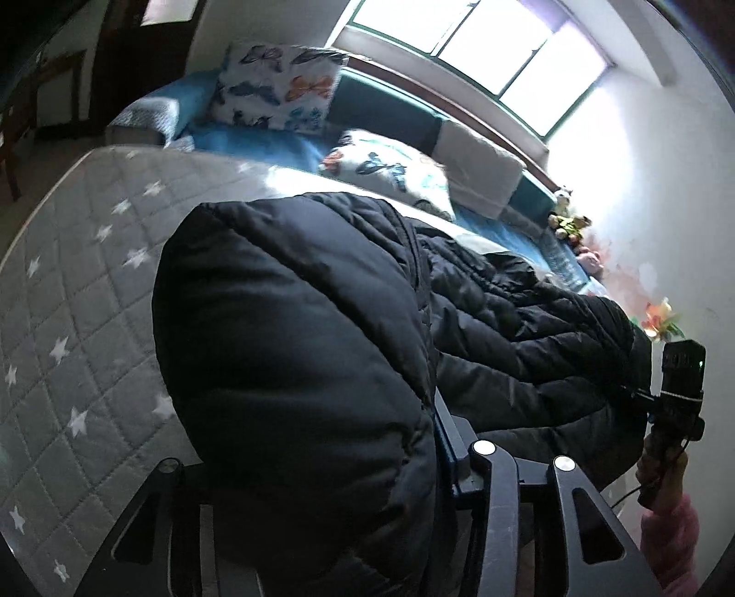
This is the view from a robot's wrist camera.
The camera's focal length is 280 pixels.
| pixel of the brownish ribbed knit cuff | not in this picture |
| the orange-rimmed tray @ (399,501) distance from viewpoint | not visible |
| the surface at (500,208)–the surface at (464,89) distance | 1.077 m |
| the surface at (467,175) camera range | 1.430 m |
